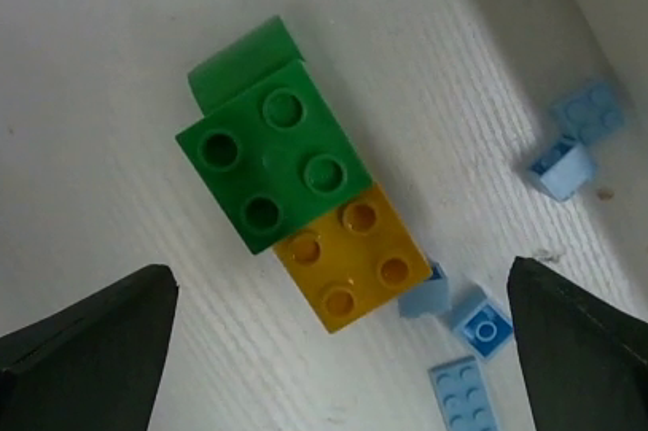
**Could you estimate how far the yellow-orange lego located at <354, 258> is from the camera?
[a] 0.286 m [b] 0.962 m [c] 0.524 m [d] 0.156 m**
d

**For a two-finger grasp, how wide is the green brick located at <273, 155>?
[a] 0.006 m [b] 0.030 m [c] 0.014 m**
b

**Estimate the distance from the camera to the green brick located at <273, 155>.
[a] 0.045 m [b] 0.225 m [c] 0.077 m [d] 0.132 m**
d

